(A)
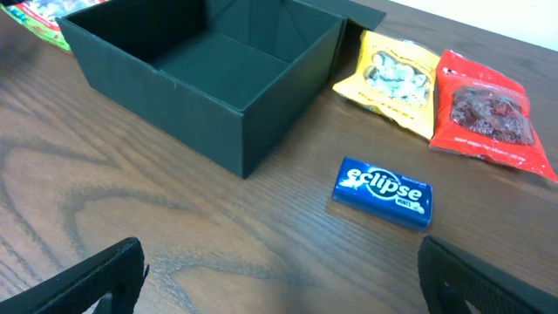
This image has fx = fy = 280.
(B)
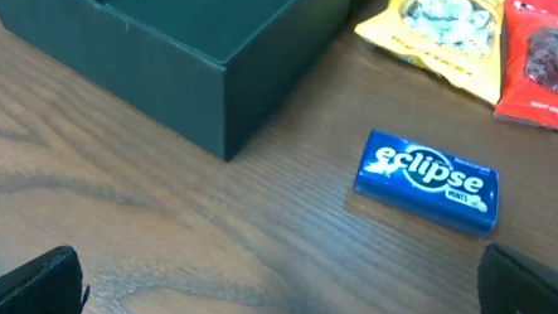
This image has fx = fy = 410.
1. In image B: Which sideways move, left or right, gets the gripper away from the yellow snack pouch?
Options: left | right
left
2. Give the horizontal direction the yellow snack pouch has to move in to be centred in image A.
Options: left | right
left
